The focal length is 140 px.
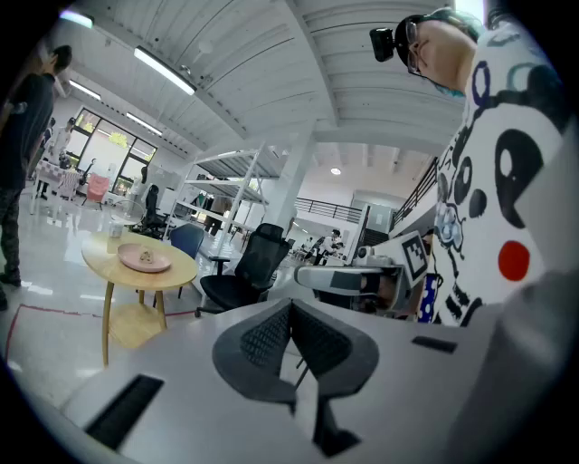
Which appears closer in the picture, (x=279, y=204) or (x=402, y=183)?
(x=279, y=204)

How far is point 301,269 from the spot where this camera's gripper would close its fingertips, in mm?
39

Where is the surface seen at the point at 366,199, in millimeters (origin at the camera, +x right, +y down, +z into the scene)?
(3557, -1439, 5663)

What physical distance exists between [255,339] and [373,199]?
684.4 centimetres

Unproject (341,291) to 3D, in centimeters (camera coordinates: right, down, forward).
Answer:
(5.7, 6.5, 13.6)

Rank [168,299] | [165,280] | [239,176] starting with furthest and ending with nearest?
[239,176]
[168,299]
[165,280]

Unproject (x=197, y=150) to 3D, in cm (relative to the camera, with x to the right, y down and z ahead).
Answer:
(-330.1, -291.3, 397.8)

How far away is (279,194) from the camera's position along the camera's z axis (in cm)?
172.7

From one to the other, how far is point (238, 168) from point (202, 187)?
0.857m

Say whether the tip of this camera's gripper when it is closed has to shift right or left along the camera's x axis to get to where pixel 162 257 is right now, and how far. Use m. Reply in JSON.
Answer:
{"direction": "left", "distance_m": 0.635}

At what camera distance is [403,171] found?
3.494 meters

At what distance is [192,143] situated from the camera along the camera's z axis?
319.9cm

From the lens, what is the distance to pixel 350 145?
340.6 centimetres

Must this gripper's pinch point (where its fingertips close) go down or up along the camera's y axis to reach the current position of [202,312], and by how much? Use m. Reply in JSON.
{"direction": "down", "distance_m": 0.795}

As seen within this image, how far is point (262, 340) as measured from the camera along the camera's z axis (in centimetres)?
6.8

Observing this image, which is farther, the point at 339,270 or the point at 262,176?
the point at 262,176

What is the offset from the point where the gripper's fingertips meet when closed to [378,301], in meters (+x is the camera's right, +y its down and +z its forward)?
(0.106, 0.036, 0.035)

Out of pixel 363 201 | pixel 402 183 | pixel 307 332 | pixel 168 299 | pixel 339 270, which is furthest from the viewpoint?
pixel 363 201

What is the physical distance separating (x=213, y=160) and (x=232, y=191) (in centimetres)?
75.6

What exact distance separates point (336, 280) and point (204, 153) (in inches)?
201.40

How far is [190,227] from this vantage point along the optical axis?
1.380 metres

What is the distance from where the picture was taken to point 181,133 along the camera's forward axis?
110.54 inches

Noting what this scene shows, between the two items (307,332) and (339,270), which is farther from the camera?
(339,270)

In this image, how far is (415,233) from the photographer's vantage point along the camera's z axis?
0.473 feet

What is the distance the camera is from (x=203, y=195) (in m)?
5.410

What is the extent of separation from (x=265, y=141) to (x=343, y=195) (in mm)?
5422

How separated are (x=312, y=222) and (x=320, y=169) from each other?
9.186 ft
